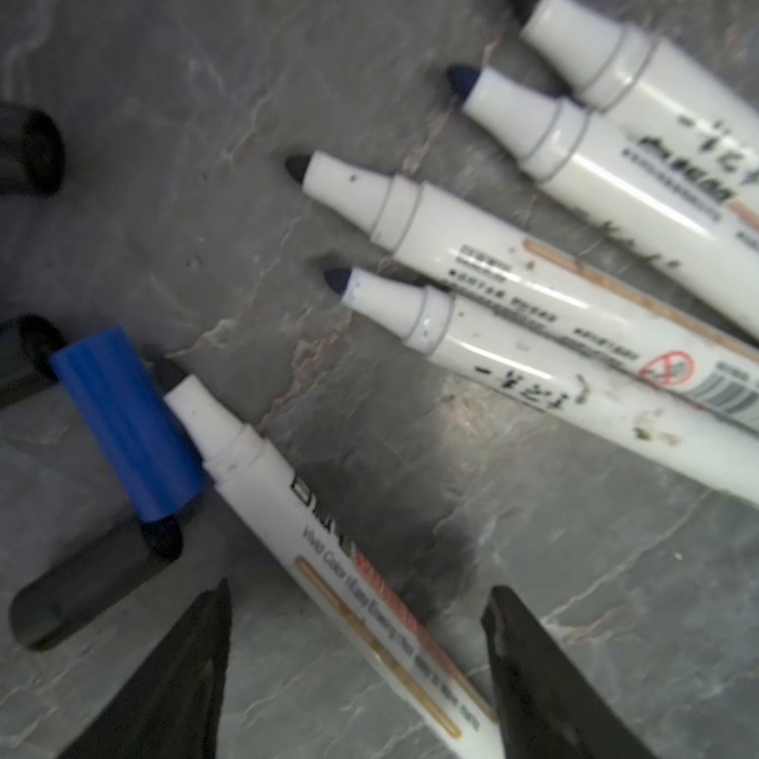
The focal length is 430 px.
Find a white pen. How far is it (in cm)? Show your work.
Pixel: (467, 341)
Endpoints: (577, 425), (605, 366)
Apparent span = sqrt((605 - 577)**2 + (425 - 366)**2) = 65 px
True span ~ 1.2 cm
Distance from the camera = focal length * true span / apparent span = 430 * 1.2 / 65 = 7.9 cm
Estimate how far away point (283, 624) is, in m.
0.106
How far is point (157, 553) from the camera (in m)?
0.086
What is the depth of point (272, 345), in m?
0.089
